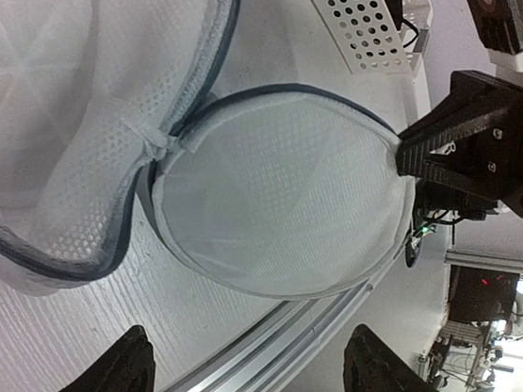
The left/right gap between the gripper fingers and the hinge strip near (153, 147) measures 4.6 centimeters to the left.
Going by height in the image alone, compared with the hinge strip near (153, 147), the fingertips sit lower.
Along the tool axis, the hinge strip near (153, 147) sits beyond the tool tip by 7.7 centimeters.
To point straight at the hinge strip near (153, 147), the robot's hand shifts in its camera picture up.
